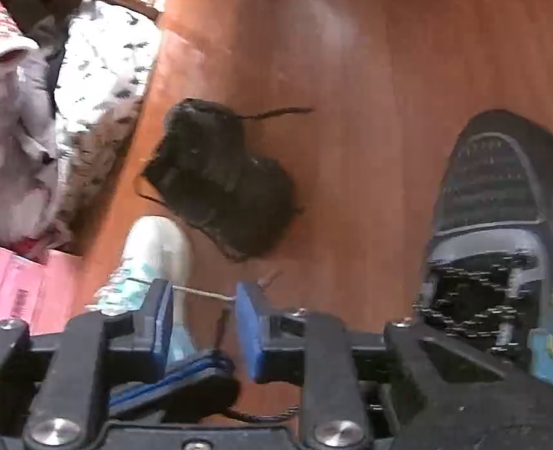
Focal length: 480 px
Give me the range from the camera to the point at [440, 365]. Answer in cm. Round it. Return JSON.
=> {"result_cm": 9}
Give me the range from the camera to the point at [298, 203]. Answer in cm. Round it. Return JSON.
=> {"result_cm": 44}
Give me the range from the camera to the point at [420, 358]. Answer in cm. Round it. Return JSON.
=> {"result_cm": 8}
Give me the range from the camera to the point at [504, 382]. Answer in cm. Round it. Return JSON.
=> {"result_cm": 7}
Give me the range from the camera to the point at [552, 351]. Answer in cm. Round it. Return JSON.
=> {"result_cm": 17}
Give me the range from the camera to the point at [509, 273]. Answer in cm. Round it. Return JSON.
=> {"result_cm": 20}
